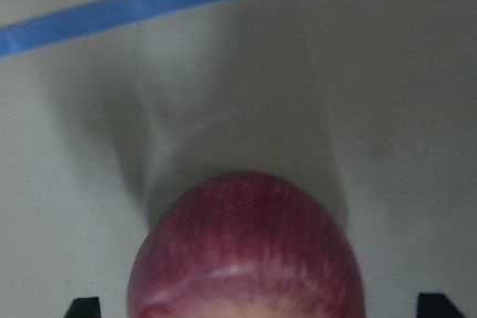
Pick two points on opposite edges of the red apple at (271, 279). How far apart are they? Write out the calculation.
Physical size ~ 7.2 cm
Edge pixels: (130, 279), (359, 279)
Apparent size = 359 - 130 = 229 px
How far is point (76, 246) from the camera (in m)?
0.198
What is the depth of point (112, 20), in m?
0.169
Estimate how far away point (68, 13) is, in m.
0.169
